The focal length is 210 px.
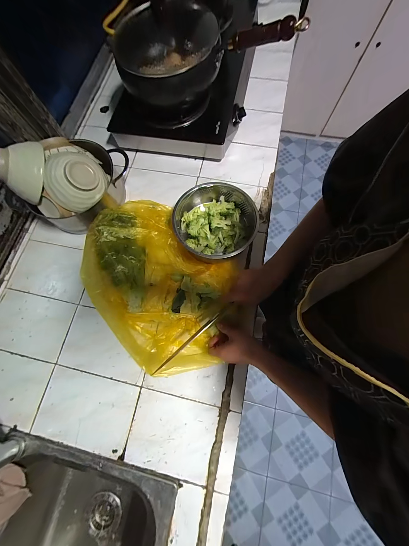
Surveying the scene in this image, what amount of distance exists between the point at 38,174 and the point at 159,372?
52.3 cm

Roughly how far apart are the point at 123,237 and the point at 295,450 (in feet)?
4.156

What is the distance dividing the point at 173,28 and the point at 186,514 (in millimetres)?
1154

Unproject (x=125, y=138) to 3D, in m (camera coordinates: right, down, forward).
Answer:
(-0.239, -0.404, 0.622)

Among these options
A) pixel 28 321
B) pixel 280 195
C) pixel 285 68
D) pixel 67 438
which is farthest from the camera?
pixel 280 195

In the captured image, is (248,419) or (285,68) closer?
(285,68)

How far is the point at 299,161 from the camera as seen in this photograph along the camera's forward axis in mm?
1467

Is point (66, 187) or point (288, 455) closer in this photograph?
point (66, 187)

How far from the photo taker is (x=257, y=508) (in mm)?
953

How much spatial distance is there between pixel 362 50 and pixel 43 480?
7.044ft

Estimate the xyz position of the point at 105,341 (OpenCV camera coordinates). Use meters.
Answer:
(-0.250, 0.171, 0.520)

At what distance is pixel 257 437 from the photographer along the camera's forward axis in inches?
41.11

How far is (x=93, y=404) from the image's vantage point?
1.572 feet

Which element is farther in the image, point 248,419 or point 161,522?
point 248,419

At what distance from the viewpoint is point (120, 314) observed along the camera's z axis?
1.589 ft

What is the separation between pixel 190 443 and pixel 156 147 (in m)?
0.784

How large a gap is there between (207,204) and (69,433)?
0.655m

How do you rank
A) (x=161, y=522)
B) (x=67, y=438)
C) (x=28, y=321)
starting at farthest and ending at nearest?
(x=28, y=321)
(x=67, y=438)
(x=161, y=522)

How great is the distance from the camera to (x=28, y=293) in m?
0.552

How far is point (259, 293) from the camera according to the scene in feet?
1.459

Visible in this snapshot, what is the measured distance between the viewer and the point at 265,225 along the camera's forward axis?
0.583m

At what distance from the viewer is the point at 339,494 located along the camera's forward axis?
956 millimetres

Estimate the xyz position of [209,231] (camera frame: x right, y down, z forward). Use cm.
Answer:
(1.2, -11.1, 54.7)
